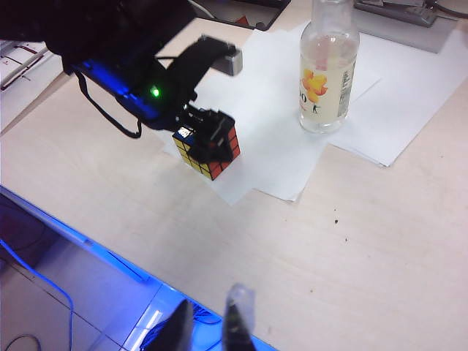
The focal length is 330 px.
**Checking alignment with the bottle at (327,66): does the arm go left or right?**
right

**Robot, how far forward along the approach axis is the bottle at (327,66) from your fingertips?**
31.4 cm

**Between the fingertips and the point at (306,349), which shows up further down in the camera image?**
the point at (306,349)

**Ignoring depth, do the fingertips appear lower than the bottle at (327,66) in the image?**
yes

